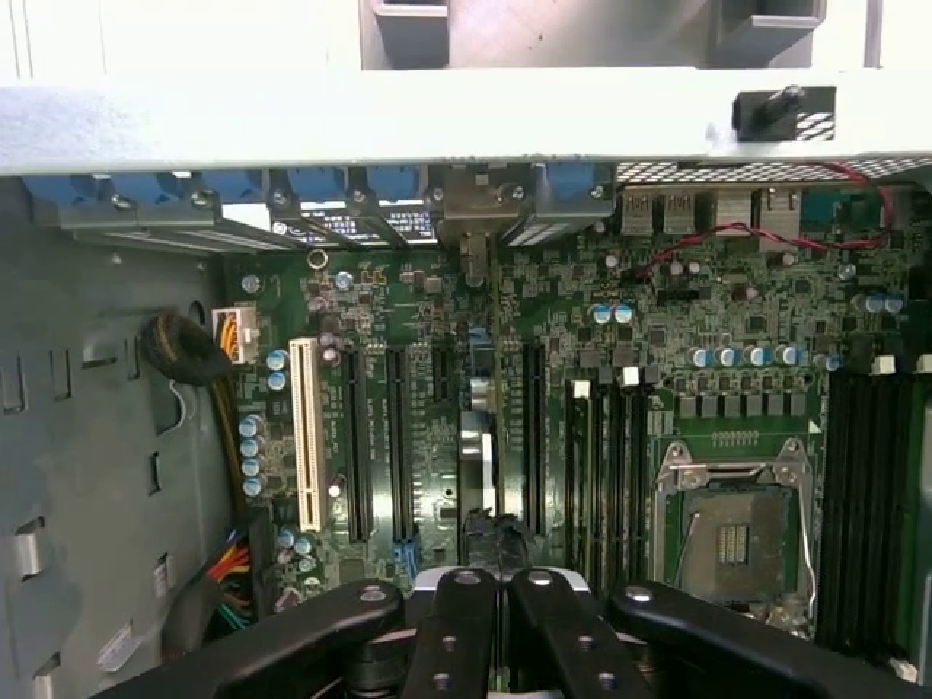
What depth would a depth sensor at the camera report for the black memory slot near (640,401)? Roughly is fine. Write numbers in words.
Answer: twenty-six centimetres
